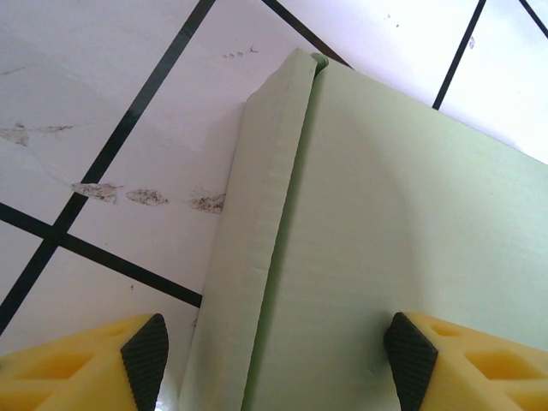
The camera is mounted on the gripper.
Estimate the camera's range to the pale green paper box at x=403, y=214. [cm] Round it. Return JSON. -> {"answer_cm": 10}
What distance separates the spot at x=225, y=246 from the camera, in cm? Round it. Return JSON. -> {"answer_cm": 10}
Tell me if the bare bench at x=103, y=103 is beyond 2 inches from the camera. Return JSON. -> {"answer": true}
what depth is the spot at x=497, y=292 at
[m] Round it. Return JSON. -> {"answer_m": 0.12}
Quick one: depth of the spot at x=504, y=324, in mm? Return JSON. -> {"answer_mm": 122}
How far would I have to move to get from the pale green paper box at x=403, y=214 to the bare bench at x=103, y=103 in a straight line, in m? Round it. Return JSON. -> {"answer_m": 0.10}
